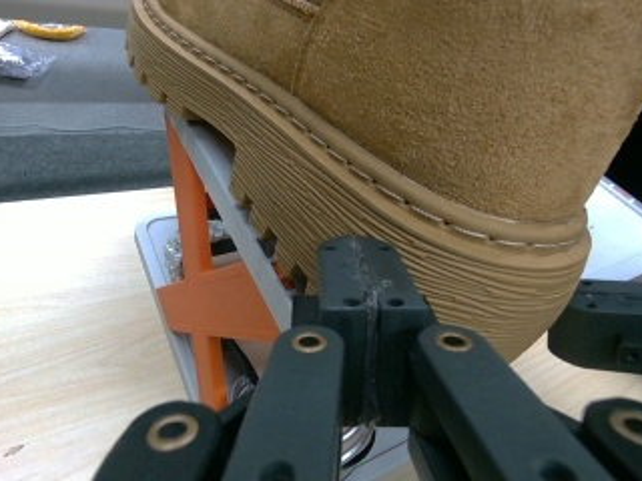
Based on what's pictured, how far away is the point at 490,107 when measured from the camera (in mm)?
112

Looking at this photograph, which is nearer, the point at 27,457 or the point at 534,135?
the point at 534,135

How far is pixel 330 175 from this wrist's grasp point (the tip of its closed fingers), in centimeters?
3.2

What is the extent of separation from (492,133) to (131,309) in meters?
0.281

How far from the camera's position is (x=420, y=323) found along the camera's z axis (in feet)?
0.256

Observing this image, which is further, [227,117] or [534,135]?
[227,117]

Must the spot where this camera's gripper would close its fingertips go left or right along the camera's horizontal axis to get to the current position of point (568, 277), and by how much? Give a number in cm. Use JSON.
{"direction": "right", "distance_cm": 6.1}

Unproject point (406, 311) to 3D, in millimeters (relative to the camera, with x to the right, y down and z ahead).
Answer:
(15, 13, 77)

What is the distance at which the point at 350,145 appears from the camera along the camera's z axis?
0.131 metres

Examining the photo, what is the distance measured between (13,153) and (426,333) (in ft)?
5.137

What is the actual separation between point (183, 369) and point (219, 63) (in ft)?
0.654

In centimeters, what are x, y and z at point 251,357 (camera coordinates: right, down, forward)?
(-4.1, 7.0, 25.7)

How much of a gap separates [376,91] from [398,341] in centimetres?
7.5

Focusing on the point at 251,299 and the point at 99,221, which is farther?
the point at 99,221

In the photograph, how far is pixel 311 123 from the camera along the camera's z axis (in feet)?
0.449

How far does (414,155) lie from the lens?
0.403ft

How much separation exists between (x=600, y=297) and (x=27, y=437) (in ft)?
0.942

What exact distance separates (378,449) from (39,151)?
144.5cm

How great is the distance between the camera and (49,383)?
26.2cm

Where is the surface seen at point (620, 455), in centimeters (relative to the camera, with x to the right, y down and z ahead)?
(3.5, 2.5, 5.1)

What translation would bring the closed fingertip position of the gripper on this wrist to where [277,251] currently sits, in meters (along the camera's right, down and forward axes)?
(-0.024, -0.004, 0.034)

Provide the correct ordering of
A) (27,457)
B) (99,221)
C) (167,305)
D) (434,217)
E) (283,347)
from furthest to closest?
(99,221) > (167,305) > (27,457) > (434,217) > (283,347)

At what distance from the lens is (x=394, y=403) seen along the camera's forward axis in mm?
81

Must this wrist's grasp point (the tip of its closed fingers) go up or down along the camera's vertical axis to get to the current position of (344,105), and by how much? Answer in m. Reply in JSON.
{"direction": "up", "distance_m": 0.048}

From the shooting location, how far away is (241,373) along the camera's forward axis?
0.254 metres

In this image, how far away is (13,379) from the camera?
0.258 metres

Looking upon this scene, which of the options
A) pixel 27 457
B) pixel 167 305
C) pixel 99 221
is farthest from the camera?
pixel 99 221
